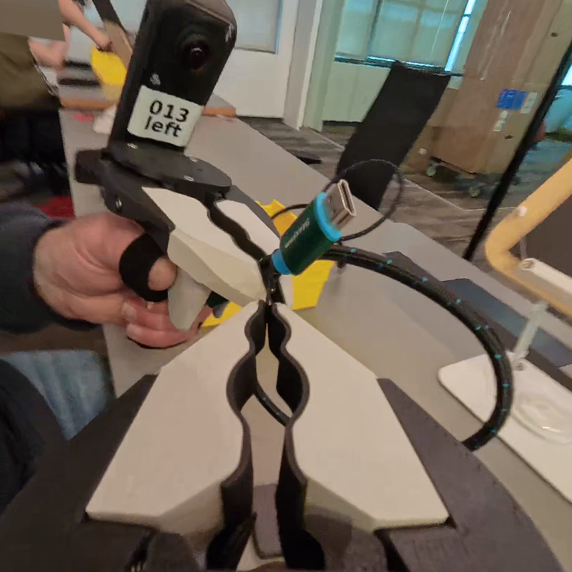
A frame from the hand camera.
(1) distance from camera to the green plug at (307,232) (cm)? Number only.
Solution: 14.0
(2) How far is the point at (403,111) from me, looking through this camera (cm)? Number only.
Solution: 141.3
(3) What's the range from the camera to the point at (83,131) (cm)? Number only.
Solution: 136.4
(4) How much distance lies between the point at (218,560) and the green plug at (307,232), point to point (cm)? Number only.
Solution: 28.7
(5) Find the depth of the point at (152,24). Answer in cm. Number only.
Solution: 20.4
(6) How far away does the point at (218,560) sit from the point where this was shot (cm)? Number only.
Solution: 27.6
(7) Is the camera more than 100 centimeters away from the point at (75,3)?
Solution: Yes
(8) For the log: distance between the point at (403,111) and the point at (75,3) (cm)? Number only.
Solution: 167.5
